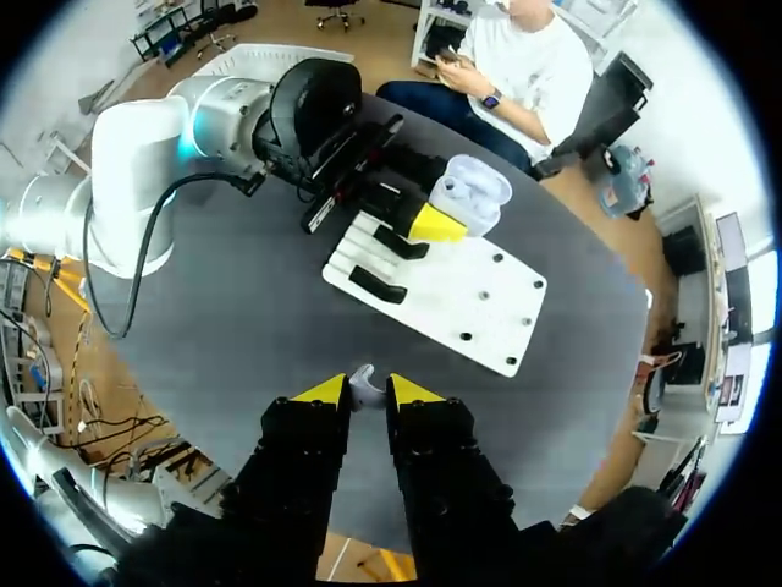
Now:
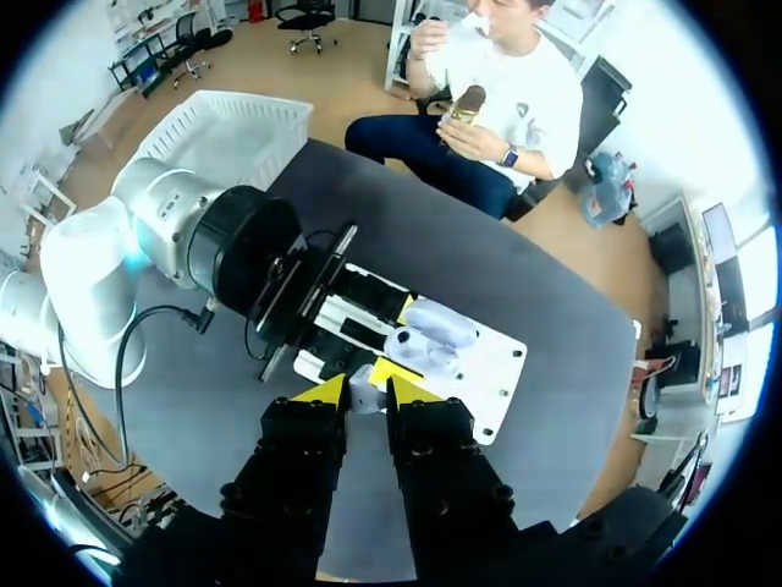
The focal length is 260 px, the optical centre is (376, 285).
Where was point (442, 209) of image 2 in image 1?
[468, 152]
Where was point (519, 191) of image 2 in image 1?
[533, 162]
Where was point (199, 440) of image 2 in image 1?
[208, 358]
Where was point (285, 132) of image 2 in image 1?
hidden
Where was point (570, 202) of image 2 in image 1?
[586, 190]
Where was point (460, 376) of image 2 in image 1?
[484, 296]
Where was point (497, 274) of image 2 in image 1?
[519, 212]
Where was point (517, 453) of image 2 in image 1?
[537, 394]
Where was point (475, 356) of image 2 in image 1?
[496, 282]
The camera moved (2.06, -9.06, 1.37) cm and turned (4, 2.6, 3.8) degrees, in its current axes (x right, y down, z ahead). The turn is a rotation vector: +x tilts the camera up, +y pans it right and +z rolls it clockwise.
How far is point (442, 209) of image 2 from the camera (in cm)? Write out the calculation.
In image 1: (468, 152)
Lens distortion: too large to triangulate
Depth by eye ≈ 39.5 cm
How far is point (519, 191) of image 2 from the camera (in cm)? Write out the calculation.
In image 1: (533, 162)
Lens distortion: too large to triangulate
Depth by eye ≈ 73.3 cm
